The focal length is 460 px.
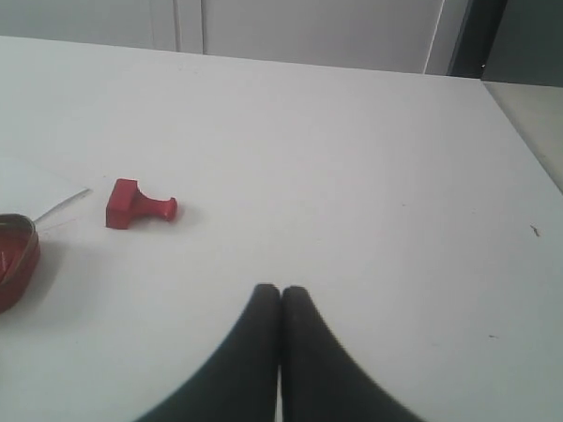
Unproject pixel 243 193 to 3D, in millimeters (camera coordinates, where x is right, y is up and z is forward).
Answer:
(-37, 17, 446)

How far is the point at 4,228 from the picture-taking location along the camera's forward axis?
0.363m

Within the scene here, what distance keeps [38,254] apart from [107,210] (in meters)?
0.061

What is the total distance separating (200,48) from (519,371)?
814 millimetres

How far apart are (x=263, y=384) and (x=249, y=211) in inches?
13.92

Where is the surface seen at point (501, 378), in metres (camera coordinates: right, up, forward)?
(0.141, -0.107, 0.304)

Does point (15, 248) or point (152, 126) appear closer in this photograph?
point (15, 248)

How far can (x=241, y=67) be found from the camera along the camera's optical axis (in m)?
0.689

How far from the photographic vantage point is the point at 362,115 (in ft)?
1.908

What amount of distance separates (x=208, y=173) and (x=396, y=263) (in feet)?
0.676

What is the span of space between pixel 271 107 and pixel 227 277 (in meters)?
0.295

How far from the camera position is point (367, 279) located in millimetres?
366

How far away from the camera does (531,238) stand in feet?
1.348

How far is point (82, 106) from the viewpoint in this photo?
0.568m

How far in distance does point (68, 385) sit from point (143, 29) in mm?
790

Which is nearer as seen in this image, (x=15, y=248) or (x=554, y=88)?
(x=15, y=248)

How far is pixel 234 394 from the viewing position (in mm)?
70

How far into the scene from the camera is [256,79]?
655mm

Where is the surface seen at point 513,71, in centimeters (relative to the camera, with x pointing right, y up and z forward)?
(42.7, 25.7, 85.0)

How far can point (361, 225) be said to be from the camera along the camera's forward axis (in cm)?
41.6

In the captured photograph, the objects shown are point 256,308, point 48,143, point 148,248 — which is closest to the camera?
point 256,308

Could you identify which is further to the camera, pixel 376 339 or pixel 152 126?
pixel 152 126

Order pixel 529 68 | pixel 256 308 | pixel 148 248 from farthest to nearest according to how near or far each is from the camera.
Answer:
pixel 529 68 > pixel 148 248 > pixel 256 308
